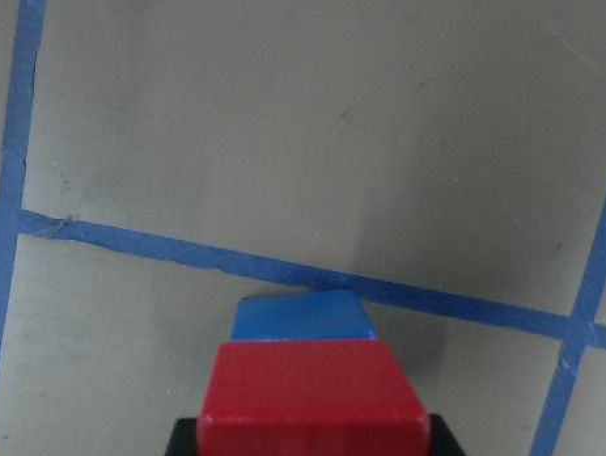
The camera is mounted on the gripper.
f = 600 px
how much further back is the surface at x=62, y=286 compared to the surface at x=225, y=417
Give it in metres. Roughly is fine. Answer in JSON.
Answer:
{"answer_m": 0.12}
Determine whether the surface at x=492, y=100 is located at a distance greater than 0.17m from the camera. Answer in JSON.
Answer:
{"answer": true}
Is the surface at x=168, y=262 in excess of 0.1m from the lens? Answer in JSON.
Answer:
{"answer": true}
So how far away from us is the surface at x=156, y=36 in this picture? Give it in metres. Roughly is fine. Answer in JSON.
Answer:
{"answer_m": 0.23}
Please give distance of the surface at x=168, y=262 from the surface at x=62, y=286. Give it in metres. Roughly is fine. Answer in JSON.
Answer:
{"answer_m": 0.04}
